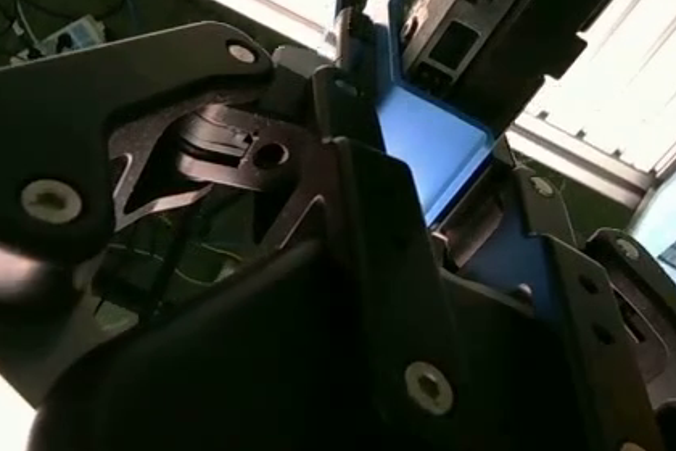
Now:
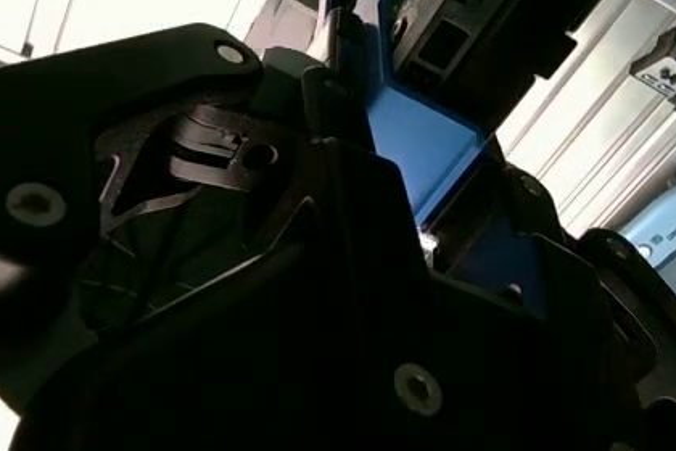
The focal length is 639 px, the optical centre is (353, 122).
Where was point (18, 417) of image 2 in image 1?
on the gripper
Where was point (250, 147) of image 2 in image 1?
moved
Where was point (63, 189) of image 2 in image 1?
on the gripper
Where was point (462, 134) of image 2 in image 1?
moved
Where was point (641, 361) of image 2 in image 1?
on the gripper
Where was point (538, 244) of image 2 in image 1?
on the gripper
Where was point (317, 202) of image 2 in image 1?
on the gripper
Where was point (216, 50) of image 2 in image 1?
on the gripper
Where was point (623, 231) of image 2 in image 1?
out of view
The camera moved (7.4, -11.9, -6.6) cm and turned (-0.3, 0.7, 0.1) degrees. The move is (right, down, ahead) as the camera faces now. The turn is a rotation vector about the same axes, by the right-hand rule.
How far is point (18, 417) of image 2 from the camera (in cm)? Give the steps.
Match in image 1: it moves with the camera, so can't triangulate
Depth ≈ 6.0 cm
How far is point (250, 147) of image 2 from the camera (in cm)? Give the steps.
Match in image 1: it moved, so can't triangulate
Depth ≈ 11.0 cm
